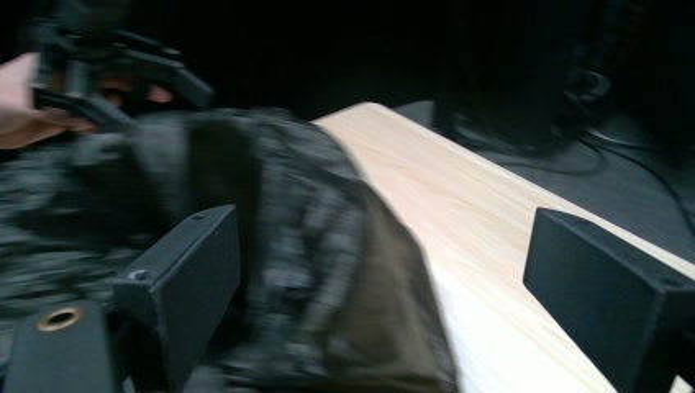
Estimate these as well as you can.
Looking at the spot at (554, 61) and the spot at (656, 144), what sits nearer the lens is the spot at (554, 61).
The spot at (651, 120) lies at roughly 5 ft from the camera.
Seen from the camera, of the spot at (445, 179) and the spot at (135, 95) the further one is the spot at (445, 179).
